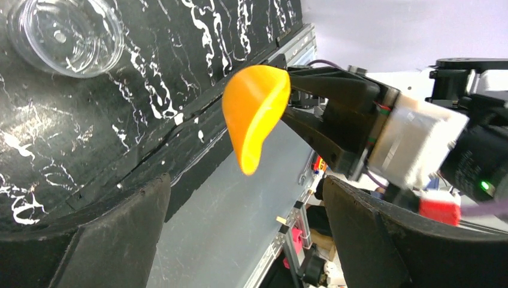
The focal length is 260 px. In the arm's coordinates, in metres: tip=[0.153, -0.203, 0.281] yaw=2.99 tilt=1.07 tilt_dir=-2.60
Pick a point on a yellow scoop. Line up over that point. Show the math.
Yellow scoop: at (258, 87)
Going straight down, the gripper lands at: (59, 124)
Gap right in the picture: about 0.039 m
Gap up in the picture: about 0.047 m
Picture right, in the arm's axes = (cos(yaw), sin(yaw)) = (cos(2.99), sin(2.99)) = (-0.989, 0.151)
Picture up, in the arm's axes = (-sin(yaw), cos(yaw)) = (-0.151, -0.989)
Move = gap right * picture right + gap up * picture up = 0.039 * (-0.989, 0.151) + 0.047 * (-0.151, -0.989) = (-0.046, -0.041) m
Goal = tip + move = (0.153, -0.203) + (-0.046, -0.041) = (0.107, -0.244) m
Length of the move = sqrt((-0.046)^2 + (-0.041)^2) = 0.062 m
Lined up to begin with (within 0.02 m)? 0.062 >= 0.02, so no
